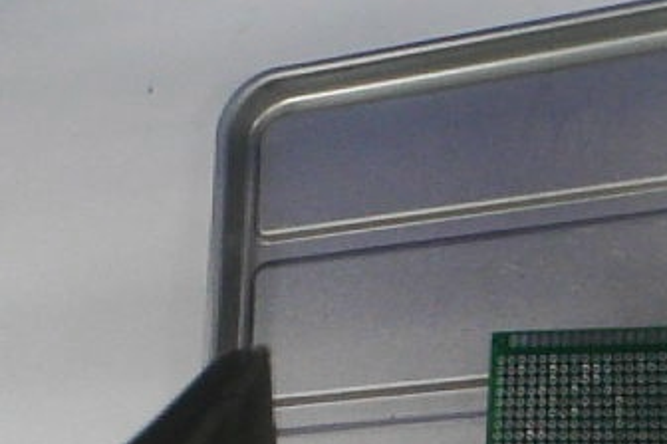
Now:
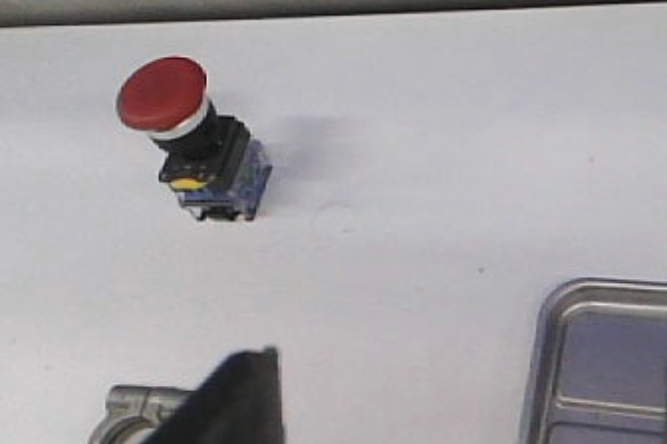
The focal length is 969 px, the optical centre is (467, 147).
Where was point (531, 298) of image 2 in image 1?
[213, 112]
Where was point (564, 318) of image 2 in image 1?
[256, 128]
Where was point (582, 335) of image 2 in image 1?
[282, 145]
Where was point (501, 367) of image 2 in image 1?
[188, 210]
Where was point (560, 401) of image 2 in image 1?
[264, 236]
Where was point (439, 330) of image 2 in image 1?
[106, 180]
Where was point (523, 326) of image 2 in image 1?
[209, 150]
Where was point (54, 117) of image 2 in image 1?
out of view
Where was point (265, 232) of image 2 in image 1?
out of view
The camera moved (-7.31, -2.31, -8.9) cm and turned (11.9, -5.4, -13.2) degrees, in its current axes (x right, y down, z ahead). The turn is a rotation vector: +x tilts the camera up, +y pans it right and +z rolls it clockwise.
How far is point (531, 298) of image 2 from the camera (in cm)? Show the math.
In image 1: (213, 112)
Lens distortion: small
Corrected for the turn = (213, 112) rotated by (-11.9, 5.4, 13.2) degrees = (298, 265)
Parallax in x = 298 - 531 = -233 px
Pixels from centre = 298 - 467 = -169 px
Depth = (focal length · move right - pixels from centre · move ahead) / parallax = (969 · (-7.31) - (-169) · (-8.9)) / (-233) = (-7083.39 - 1504.1) / (-233) = -8587.49 / (-233) = 36.9 cm
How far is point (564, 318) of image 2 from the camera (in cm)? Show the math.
In image 1: (256, 128)
Lens distortion: small
Corrected for the turn = (256, 128) rotated by (-11.9, 5.4, 13.2) degrees = (334, 291)
Parallax in x = 334 - 564 = -230 px
Pixels from centre = 334 - 467 = -133 px
Depth = (focal length · move right - pixels from centre · move ahead) / parallax = (969 · (-7.31) - (-133) · (-8.9)) / (-230) = (-7083.39 - 1183.7) / (-230) = -8267.09 / (-230) = 35.9 cm
